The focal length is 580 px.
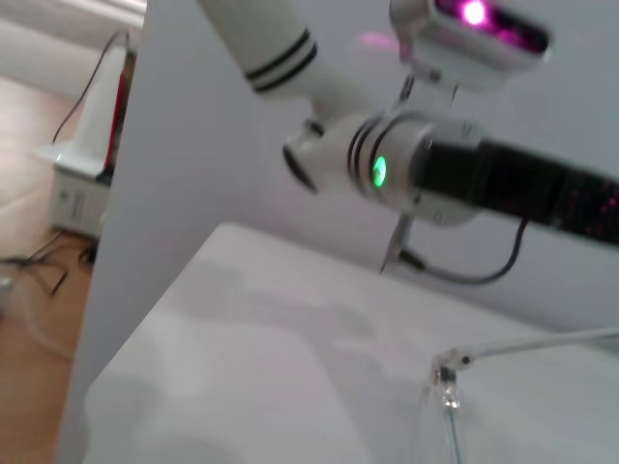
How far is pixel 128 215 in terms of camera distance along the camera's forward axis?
2.370ft

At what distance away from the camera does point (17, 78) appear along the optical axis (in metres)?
2.81

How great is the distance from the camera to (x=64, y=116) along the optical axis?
8.411 feet

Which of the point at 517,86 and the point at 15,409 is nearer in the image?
the point at 517,86

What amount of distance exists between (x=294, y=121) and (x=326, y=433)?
37.1cm

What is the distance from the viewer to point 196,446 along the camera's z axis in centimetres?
35.5

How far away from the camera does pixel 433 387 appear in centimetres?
51.5

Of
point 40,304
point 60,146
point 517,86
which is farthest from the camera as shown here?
point 60,146

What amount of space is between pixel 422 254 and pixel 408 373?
0.723 ft

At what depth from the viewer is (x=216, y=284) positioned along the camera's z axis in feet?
1.78

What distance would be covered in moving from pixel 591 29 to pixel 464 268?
0.29m

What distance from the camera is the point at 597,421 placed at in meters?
0.56

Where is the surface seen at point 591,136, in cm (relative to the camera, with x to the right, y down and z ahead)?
(30.0, -10.6, 64.5)

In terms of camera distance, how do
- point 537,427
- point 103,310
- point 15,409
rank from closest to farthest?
1. point 537,427
2. point 103,310
3. point 15,409

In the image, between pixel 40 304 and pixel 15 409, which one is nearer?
pixel 15 409

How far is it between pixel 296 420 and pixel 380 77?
0.39 metres

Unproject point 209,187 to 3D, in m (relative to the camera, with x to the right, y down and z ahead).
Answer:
(-0.128, -0.056, 0.701)

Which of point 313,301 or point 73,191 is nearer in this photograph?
point 313,301

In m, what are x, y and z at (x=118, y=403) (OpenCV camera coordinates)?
(-0.122, 0.105, 0.365)

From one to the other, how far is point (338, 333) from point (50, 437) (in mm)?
784

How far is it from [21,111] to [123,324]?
2.02 meters

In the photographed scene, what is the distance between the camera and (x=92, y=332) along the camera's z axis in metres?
0.79

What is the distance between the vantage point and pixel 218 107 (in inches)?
26.22
